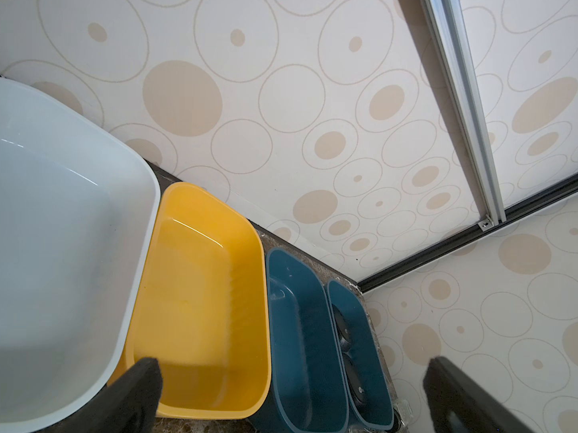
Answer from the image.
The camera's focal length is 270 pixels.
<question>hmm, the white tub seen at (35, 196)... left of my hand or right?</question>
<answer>left</answer>
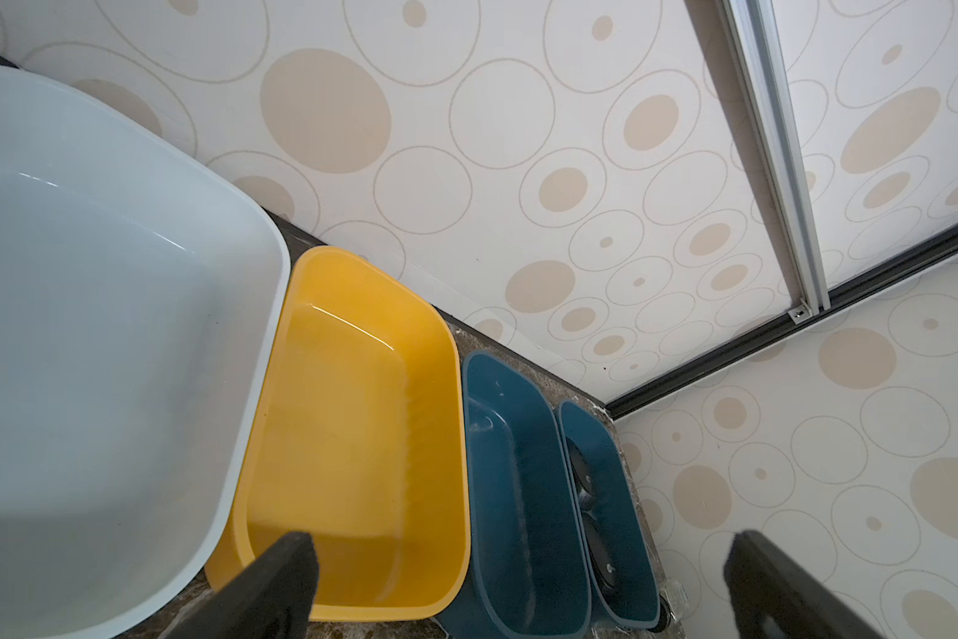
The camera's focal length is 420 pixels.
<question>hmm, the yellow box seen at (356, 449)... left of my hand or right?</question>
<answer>left</answer>
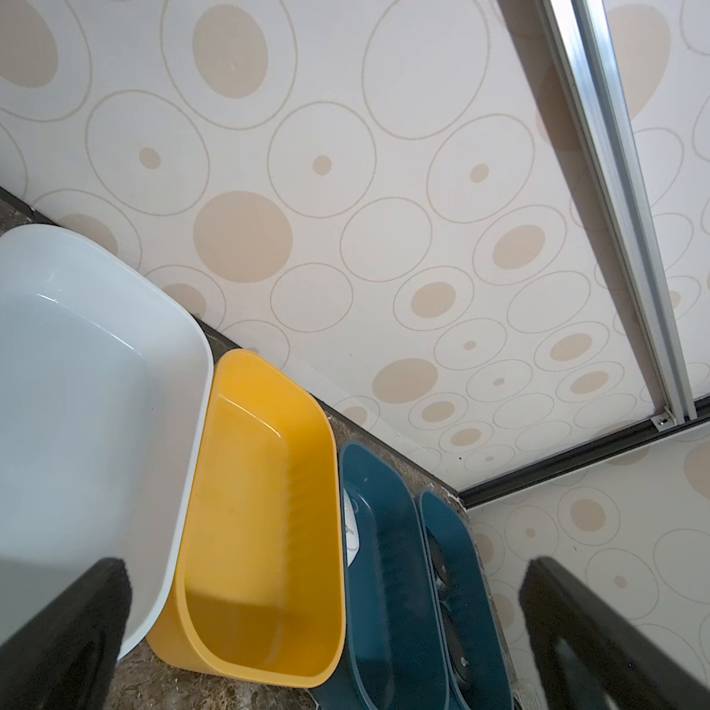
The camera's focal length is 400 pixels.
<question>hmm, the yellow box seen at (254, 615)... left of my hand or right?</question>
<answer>left</answer>
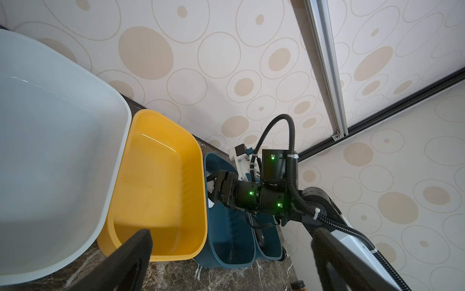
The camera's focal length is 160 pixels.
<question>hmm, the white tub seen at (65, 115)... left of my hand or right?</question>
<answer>left</answer>
